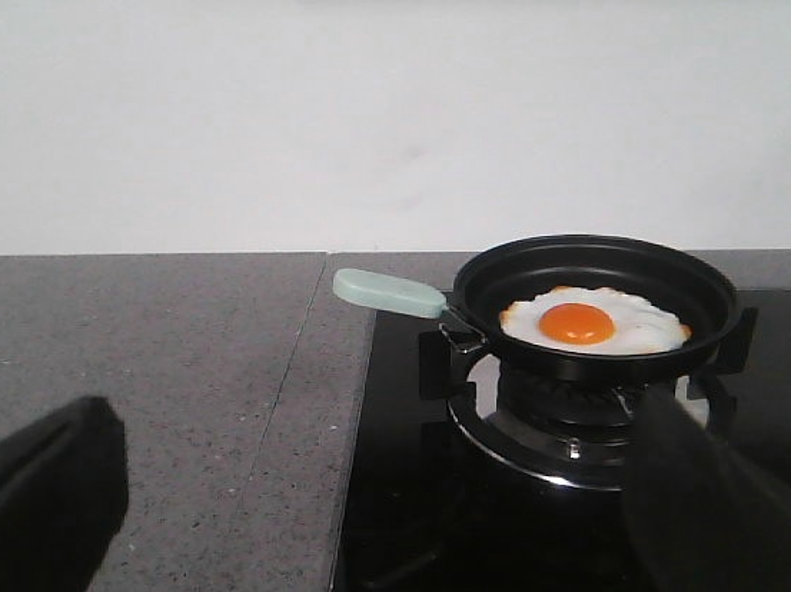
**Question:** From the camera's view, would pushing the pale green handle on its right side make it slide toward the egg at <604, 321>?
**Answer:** No.

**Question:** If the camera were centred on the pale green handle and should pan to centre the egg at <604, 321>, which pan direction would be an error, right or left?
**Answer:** Left.

